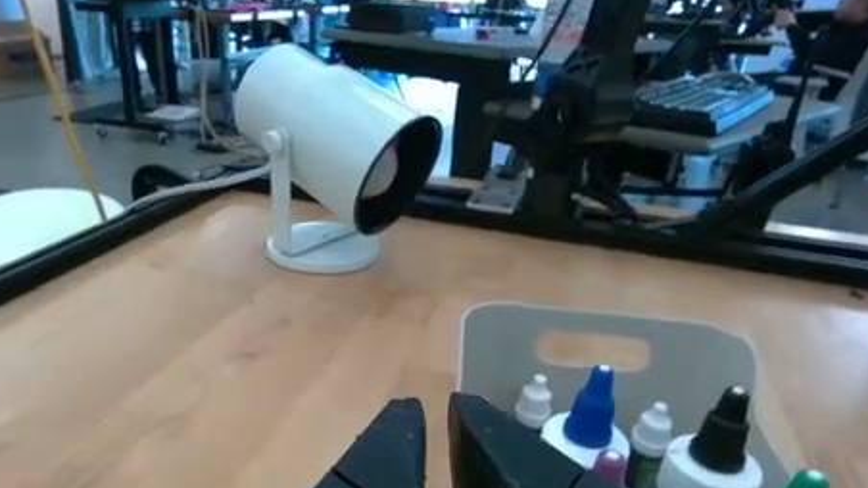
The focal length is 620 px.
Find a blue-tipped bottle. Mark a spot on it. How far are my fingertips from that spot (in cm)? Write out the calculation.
Where the fingertips would meet: at (431, 411), depth ≈ 11.0 cm
Blue-tipped bottle: at (584, 433), depth ≈ 20.0 cm
Ahead = object depth − fingertip depth = 20.0 − 11.0 = 9.0 cm
Right of the fingertips ≈ 5.8 cm
Down from the fingertips ≈ 2.3 cm
Distance = √(ahead² + right² + down²) = √(9.0² + 5.8² + 2.3²) = 11.0 cm
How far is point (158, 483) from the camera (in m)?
0.317
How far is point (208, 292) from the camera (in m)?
0.508
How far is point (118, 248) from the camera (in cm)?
58.4
